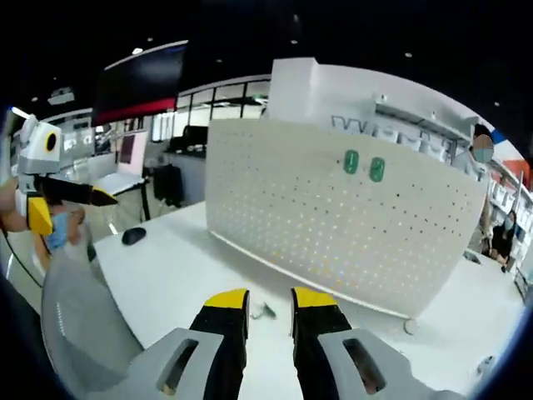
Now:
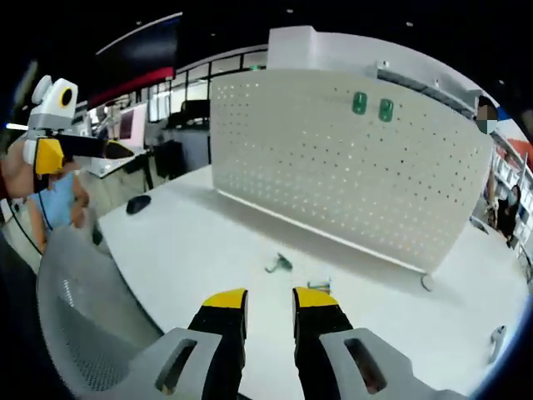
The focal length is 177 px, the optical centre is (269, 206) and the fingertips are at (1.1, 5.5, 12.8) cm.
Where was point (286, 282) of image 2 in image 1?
[271, 329]
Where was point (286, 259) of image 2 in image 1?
[270, 308]
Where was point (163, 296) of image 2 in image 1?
[156, 331]
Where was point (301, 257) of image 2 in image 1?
[285, 307]
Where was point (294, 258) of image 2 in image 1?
[278, 307]
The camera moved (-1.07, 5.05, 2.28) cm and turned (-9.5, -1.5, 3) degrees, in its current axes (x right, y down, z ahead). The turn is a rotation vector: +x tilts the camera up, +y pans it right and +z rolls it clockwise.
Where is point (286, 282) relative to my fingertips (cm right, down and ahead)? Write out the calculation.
Match in image 1: (271, 329)
Lens distortion: too large to triangulate
Depth by eye ~ 30.2 cm
Right of the camera ~ 3.2 cm
Down from the camera ~ 14.0 cm
Offset = (right, down, depth) - fingertips = (3.2, 14.0, 30.2) - (1.1, 5.5, 12.8) = (2.1, 8.5, 17.4) cm
Between the fingers? no
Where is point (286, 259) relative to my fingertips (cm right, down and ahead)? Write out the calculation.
Match in image 1: (270, 308)
Lens distortion: too large to triangulate
Depth by eye ~ 33.4 cm
Right of the camera ~ 3.2 cm
Down from the camera ~ 10.3 cm
Offset = (right, down, depth) - fingertips = (3.2, 10.3, 33.4) - (1.1, 5.5, 12.8) = (2.1, 4.8, 20.6) cm
Between the fingers? no
